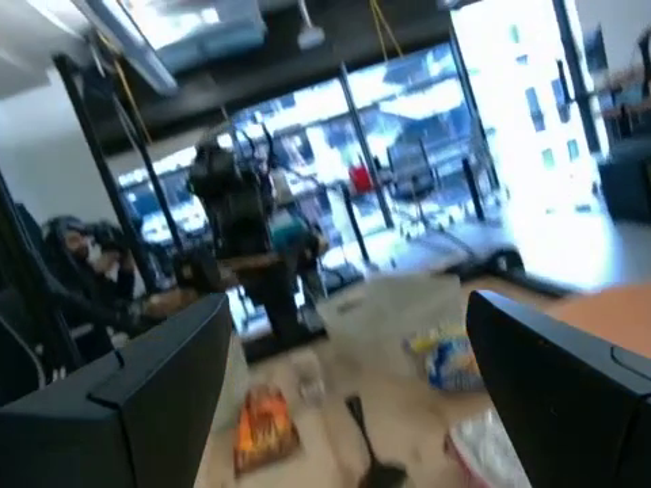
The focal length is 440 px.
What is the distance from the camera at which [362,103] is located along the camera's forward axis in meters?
4.368

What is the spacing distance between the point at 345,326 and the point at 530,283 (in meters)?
0.288

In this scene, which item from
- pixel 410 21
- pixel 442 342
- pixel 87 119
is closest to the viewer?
pixel 442 342

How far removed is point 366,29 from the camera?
431.4 centimetres

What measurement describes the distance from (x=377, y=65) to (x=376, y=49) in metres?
0.160

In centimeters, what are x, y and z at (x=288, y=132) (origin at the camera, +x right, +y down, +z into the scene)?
(-36.7, -109.4, 432.6)

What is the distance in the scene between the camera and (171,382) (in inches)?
2.85

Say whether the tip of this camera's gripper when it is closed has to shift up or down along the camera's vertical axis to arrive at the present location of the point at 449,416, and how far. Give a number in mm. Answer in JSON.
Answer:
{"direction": "down", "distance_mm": 156}

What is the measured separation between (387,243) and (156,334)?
438.8 centimetres

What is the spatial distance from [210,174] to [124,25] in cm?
330.6

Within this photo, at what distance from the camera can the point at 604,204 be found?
367.7 cm

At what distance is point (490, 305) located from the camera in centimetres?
9.7

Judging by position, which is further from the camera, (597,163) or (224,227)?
(597,163)

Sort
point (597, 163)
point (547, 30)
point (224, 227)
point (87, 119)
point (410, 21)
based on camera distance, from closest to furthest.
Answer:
point (224, 227), point (87, 119), point (597, 163), point (547, 30), point (410, 21)

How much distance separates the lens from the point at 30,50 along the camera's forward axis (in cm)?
333.8

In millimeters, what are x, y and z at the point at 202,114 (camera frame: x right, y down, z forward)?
(-1190, -1254, 4254)

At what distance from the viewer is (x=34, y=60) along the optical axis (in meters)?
3.436

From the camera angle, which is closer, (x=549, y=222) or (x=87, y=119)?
(x=87, y=119)

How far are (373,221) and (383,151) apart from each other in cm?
71.0

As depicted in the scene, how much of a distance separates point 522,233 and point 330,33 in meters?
2.625

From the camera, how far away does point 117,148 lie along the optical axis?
12.853ft

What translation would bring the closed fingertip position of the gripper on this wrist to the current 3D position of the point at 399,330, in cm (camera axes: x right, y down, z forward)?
(7.9, 8.4, 41.9)

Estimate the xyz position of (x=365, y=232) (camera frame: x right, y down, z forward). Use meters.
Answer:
(0.396, -0.117, 4.457)

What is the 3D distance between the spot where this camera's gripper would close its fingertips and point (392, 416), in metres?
0.413

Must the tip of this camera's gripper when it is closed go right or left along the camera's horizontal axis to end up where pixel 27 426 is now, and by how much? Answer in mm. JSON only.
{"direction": "left", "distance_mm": 37}

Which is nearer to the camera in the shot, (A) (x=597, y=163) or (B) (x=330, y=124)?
(A) (x=597, y=163)

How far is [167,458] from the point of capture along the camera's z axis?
72 mm
